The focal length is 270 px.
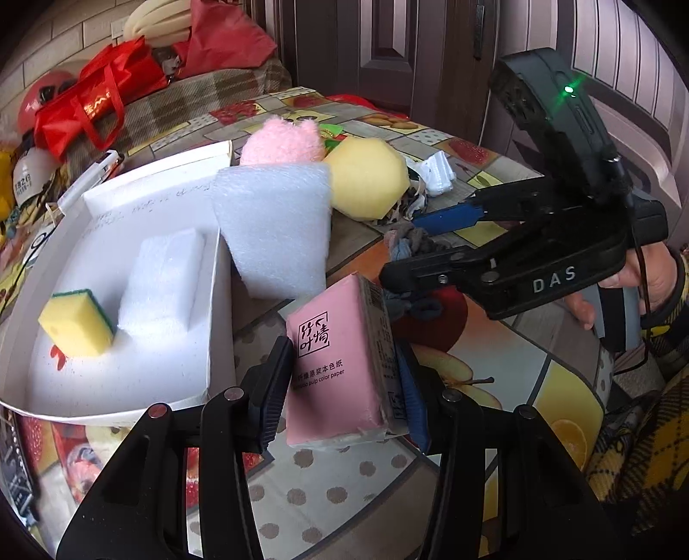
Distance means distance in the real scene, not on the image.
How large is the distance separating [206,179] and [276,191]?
23.1 cm

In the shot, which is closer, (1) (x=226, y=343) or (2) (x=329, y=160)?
(1) (x=226, y=343)

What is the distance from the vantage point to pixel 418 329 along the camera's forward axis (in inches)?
6.06

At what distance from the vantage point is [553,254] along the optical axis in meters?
0.084

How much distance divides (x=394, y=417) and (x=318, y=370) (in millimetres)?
35

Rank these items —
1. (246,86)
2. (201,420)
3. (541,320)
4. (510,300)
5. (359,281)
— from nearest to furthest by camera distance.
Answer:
(201,420)
(510,300)
(359,281)
(541,320)
(246,86)

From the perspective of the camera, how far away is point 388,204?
0.594 feet

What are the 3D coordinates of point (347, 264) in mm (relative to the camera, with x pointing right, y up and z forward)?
(5, 13, 188)

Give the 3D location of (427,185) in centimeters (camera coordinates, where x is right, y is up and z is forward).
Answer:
(8.1, 9.1, 22.7)

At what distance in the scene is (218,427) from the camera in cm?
6.0

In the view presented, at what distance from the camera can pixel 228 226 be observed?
12.3 centimetres

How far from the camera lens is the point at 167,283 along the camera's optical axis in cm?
14.9

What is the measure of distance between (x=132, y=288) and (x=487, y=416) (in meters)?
0.211

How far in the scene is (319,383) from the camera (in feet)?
0.323

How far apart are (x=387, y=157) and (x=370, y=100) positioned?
771mm

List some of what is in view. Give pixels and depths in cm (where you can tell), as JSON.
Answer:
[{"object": "white foam sheet", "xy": [276, 228], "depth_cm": 12.7}, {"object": "yellow-green sponge", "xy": [78, 323]}, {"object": "white foam block", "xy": [164, 284], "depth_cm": 14.9}, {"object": "pink tissue pack", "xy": [340, 362], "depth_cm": 9.7}, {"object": "white box", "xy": [215, 345], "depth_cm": 11.0}]

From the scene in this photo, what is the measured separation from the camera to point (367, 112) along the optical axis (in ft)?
1.453
